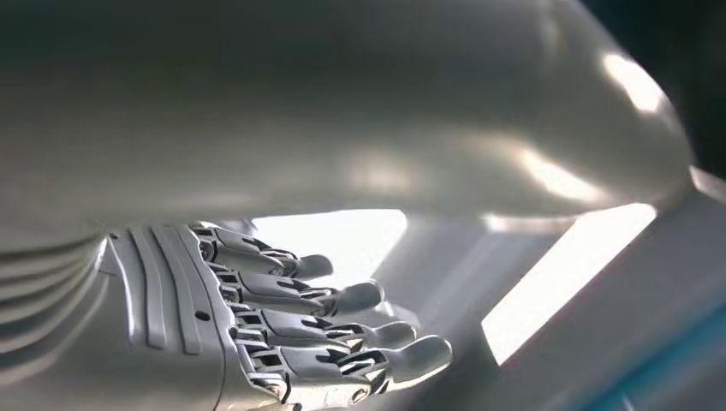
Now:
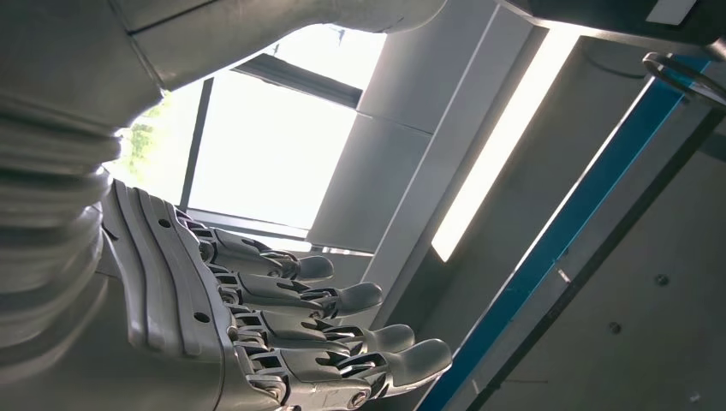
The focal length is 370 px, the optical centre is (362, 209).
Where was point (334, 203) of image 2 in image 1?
[397, 266]
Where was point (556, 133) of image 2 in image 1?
[658, 256]
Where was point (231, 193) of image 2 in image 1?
[301, 231]
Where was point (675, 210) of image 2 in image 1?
out of view
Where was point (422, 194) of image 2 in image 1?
[490, 281]
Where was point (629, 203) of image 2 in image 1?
out of view
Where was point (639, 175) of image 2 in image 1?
out of view
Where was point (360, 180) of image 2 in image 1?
[429, 250]
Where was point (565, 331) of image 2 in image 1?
out of view
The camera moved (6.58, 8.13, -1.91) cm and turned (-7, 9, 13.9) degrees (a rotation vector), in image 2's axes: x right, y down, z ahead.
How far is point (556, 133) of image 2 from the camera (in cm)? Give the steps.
Match in image 1: (658, 256)
Lens distortion: small
Without the rotation = (658, 256) rotated by (7, -9, -13.9) degrees = (571, 150)
Parallax in y = 150 - 133 = 17 px
Pixels from centre = 150 - 209 = -59 px
Depth = (focal length * move down - pixels from centre * move ahead) / parallax = (370 * 8.13 - (-59) * (-1.91)) / 17 = (3008.1 - 112.69) / 17 = 2895.41 / 17 = 170.3 cm
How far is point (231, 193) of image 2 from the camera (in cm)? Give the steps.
Match in image 1: (301, 231)
Lens distortion: small
Without the rotation = (301, 231) rotated by (7, -9, -13.9) degrees = (242, 208)
Parallax in y = 208 - 193 = 15 px
Pixels from centre = 208 - 209 = -1 px
Depth = (focal length * move down - pixels from centre * move ahead) / parallax = (370 * 8.13 - (-1) * (-1.91)) / 15 = (3008.1 - 1.91) / 15 = 3006.19 / 15 = 200.4 cm
